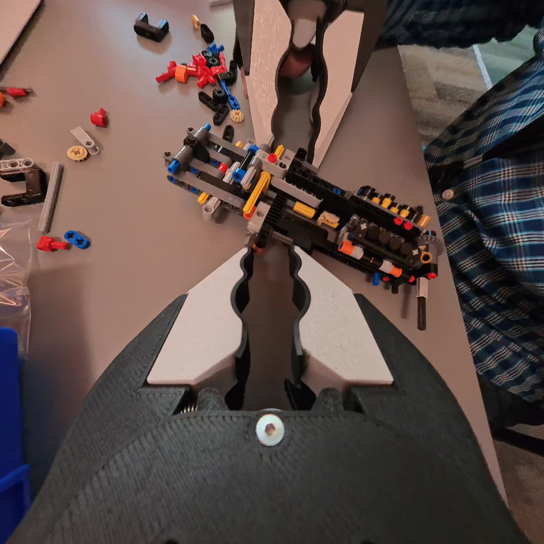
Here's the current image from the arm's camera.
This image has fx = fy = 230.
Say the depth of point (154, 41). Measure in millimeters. 221 millimetres
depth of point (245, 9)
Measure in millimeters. 143 millimetres
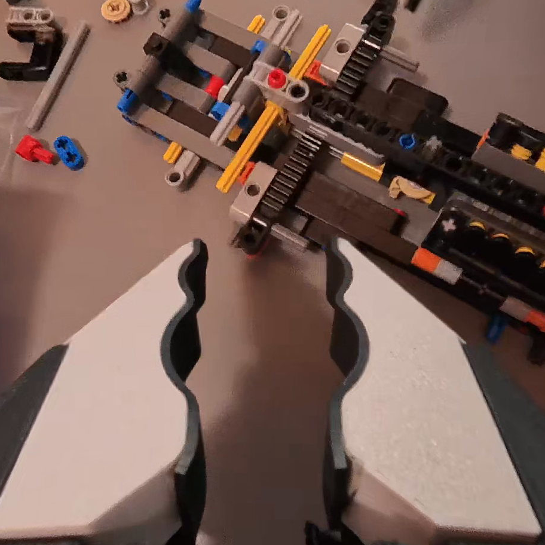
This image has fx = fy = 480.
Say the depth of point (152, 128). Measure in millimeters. 194 millimetres
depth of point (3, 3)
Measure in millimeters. 229 millimetres
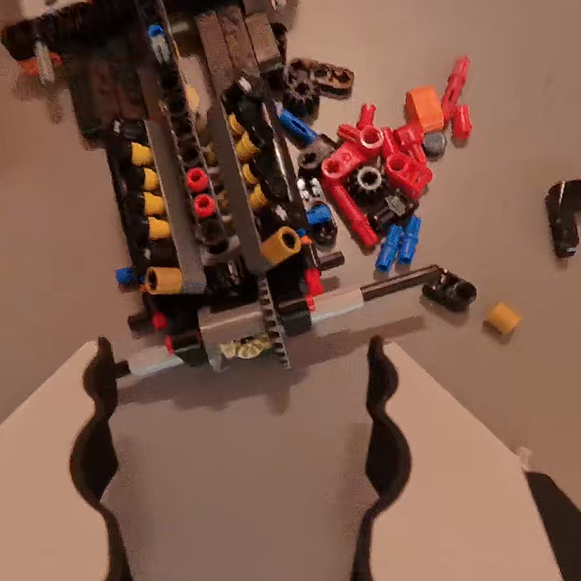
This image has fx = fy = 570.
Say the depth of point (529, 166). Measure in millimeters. 206 millimetres
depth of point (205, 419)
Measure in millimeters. 175 millimetres
